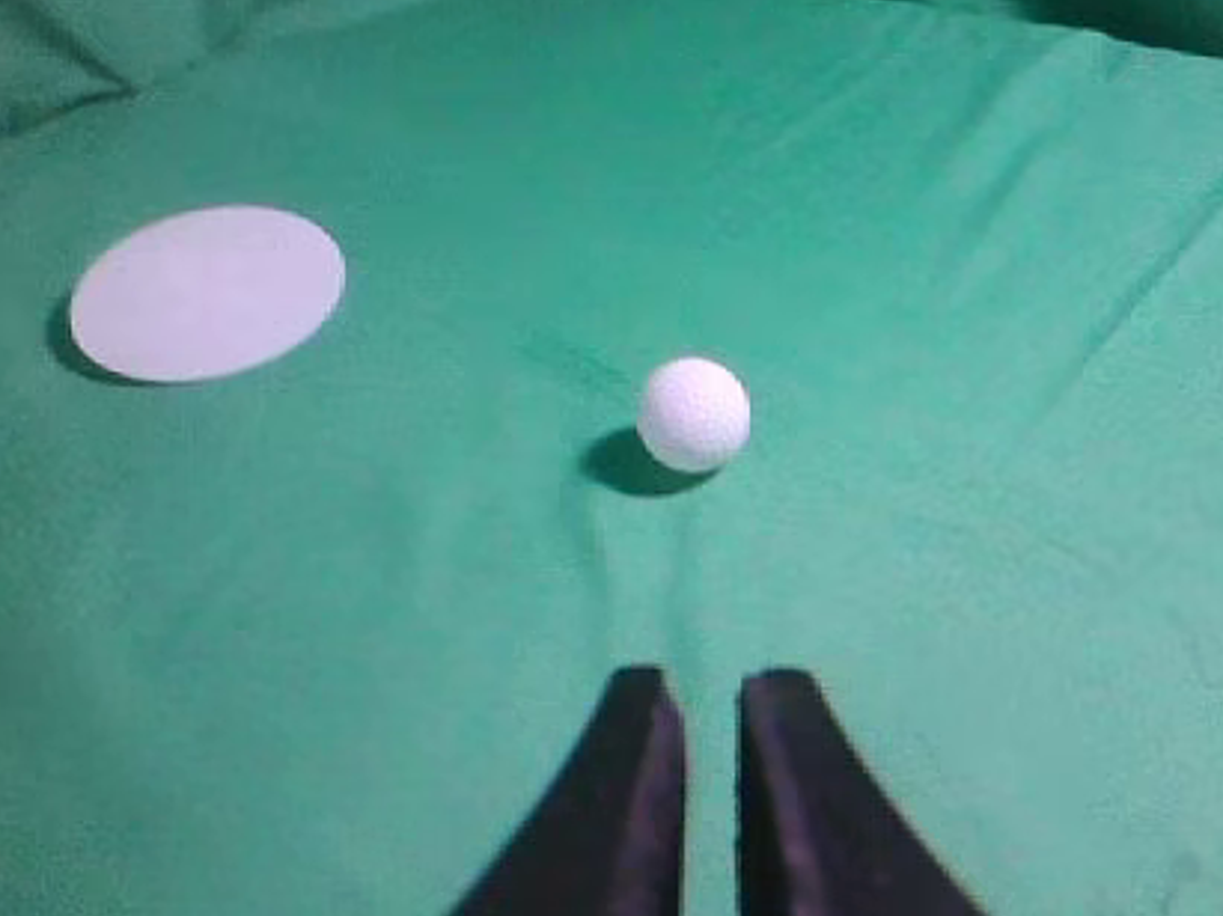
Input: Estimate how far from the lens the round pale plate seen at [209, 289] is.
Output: 66.2 cm from the camera.
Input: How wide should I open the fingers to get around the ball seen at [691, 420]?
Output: Roughly 3.8 cm.
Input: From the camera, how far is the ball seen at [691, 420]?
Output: 50.3 cm, roughly.
